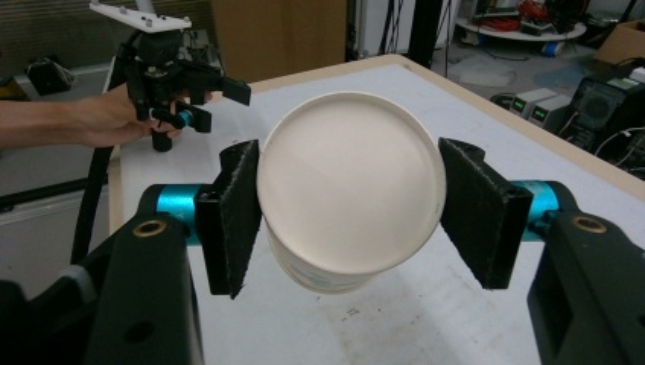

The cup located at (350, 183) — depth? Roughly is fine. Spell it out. Ninety-seven millimetres
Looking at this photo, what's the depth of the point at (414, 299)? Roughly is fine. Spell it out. Two hundred seventy-one millimetres
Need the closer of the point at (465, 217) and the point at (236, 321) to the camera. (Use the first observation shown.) The point at (465, 217)
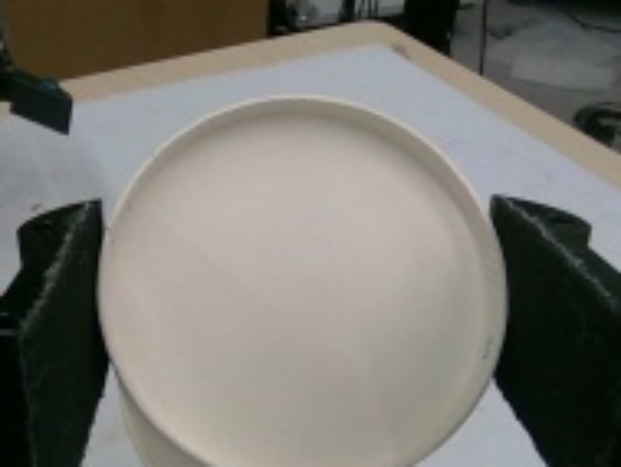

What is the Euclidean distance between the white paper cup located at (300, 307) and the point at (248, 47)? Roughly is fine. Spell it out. Six hundred thirty-two millimetres
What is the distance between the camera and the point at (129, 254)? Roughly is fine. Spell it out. Ninety-six millimetres
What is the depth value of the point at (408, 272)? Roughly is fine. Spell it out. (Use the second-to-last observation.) Two hundred ninety-one millimetres
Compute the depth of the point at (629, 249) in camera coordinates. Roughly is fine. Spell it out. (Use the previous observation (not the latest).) Sixty-one millimetres
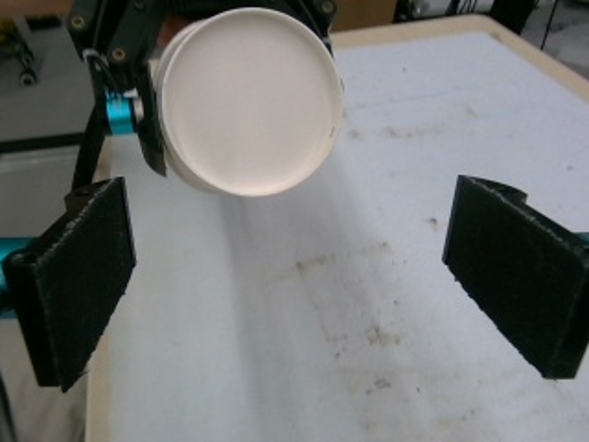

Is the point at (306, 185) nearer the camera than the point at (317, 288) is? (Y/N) N
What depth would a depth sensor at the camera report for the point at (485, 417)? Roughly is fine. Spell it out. Two hundred thirty-seven millimetres
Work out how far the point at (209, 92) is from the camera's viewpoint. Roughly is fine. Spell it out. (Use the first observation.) Four hundred nineteen millimetres
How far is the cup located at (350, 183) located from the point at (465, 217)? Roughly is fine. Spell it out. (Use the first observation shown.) Thirty-three millimetres
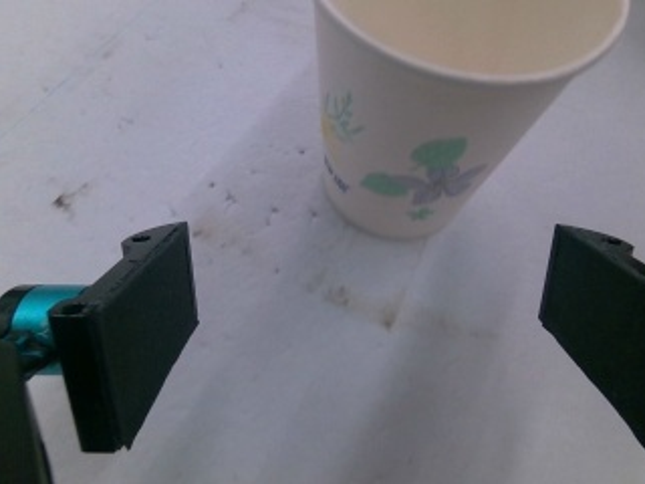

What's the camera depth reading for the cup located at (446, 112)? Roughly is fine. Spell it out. Eighty-nine millimetres
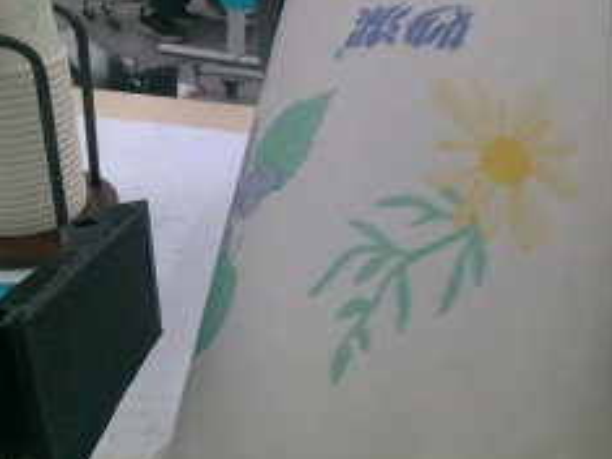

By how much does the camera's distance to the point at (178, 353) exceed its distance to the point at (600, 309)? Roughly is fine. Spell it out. Two hundred twenty-seven millimetres
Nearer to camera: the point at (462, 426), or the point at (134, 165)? The point at (462, 426)
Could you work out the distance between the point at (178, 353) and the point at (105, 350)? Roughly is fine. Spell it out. Two hundred seventeen millimetres
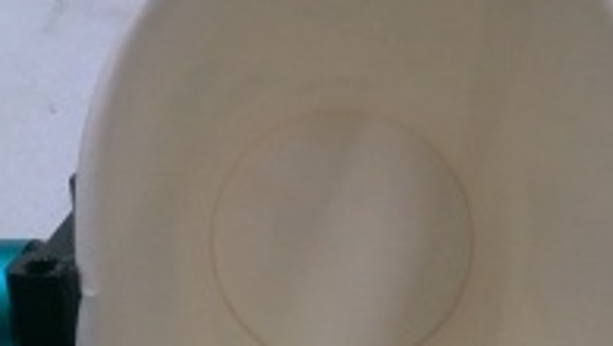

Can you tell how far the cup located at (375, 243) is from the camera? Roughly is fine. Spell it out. One hundred nine millimetres
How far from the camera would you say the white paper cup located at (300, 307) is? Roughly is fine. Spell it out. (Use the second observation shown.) Ninety-seven millimetres
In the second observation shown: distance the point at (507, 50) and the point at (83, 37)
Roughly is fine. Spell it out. One thousand three hundred forty-seven millimetres
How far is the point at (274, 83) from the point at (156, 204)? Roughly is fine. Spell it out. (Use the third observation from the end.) Seventy-three millimetres
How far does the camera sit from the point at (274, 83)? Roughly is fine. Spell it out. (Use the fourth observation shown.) One hundred eighty-six millimetres
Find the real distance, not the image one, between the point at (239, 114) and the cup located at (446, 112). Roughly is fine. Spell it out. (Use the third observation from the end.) One hundred nine millimetres
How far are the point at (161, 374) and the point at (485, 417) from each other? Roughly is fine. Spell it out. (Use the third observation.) One hundred ninety-two millimetres
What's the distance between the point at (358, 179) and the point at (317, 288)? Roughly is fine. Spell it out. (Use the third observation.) One hundred twenty-two millimetres
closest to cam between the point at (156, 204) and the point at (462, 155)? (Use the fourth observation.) The point at (462, 155)
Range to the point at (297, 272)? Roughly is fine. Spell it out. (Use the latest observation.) One hundred nine millimetres
